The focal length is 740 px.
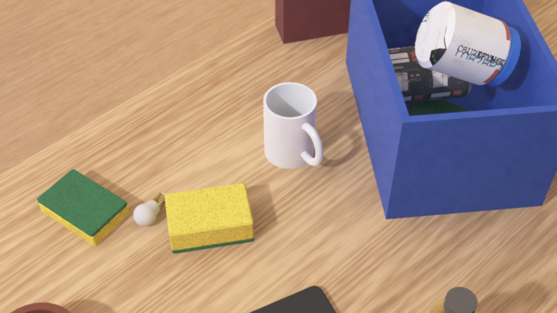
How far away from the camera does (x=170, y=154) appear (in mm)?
999

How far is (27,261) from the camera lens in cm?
88.3

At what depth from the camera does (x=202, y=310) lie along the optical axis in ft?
2.750

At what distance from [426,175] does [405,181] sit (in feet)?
0.083

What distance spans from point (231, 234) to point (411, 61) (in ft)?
1.046

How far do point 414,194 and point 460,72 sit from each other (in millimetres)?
155

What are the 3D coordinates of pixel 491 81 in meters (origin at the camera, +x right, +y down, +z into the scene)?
(0.259, -0.092, 0.904)

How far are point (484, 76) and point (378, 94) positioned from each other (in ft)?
0.415

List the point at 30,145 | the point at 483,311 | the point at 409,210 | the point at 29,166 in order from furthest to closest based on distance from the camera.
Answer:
the point at 30,145
the point at 29,166
the point at 409,210
the point at 483,311

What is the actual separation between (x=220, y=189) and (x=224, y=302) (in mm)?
140

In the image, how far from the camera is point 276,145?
0.954 m

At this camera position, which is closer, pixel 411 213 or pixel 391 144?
pixel 391 144

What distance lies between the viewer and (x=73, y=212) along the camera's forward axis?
2.955 feet

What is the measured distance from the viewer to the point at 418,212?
921 millimetres

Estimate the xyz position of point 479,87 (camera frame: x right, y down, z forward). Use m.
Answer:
(0.292, -0.100, 1.082)

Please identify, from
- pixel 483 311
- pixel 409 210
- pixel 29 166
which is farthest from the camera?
pixel 29 166

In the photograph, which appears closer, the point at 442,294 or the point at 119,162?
the point at 442,294

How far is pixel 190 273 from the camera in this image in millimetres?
871

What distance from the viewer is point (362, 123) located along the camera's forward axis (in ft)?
3.367

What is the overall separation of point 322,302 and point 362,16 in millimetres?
378

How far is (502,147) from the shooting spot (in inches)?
33.31

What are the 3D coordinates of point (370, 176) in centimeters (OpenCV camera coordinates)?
(12.0, 2.6, 97.2)
